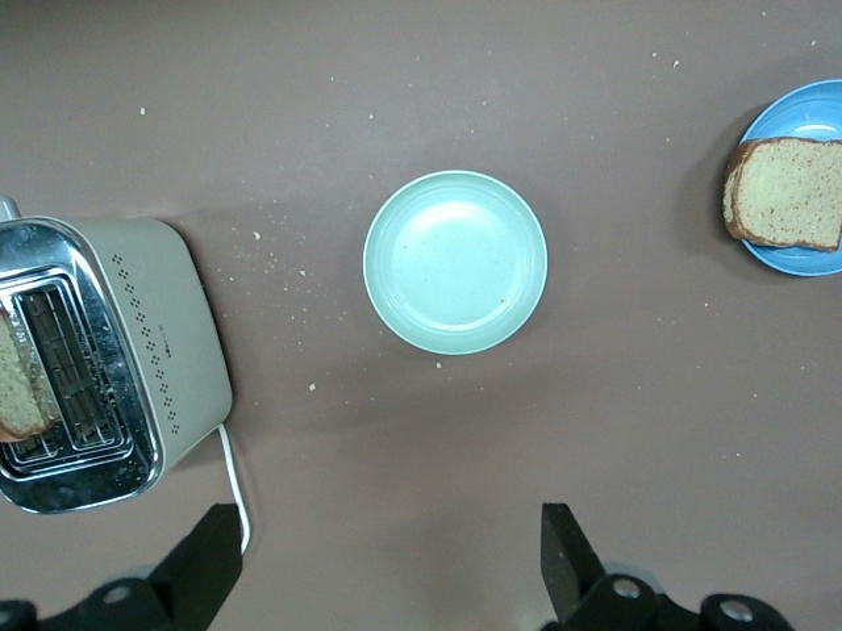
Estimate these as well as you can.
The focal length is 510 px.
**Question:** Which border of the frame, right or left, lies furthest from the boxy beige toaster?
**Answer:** right

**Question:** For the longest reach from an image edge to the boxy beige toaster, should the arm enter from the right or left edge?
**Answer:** right

